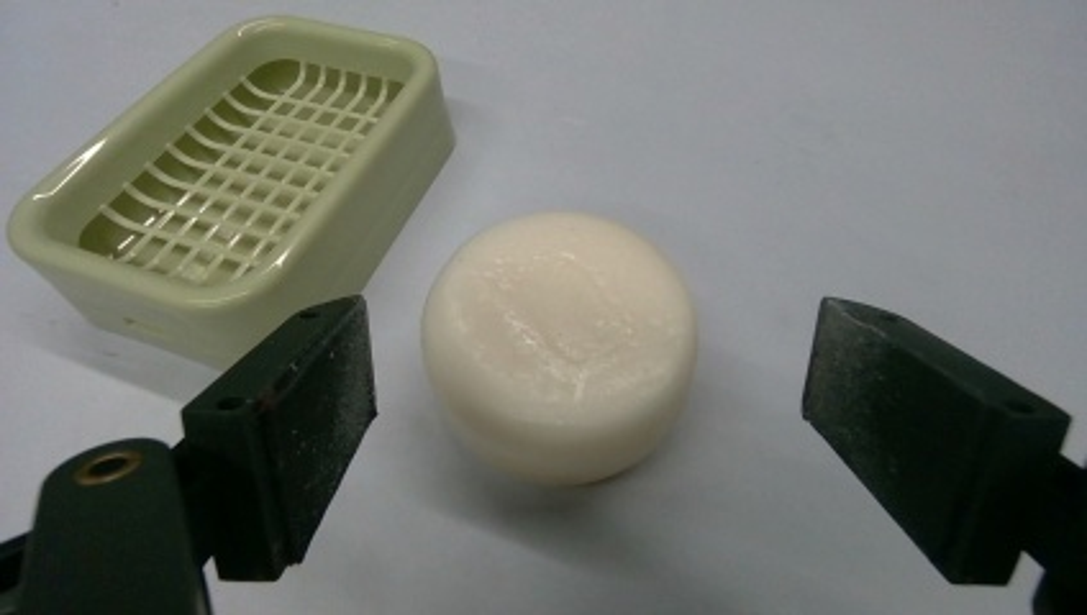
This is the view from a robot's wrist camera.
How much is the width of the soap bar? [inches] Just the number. 2.4
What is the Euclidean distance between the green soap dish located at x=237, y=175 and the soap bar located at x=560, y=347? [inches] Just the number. 5.1
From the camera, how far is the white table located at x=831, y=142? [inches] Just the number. 8.3
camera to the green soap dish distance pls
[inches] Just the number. 7.1
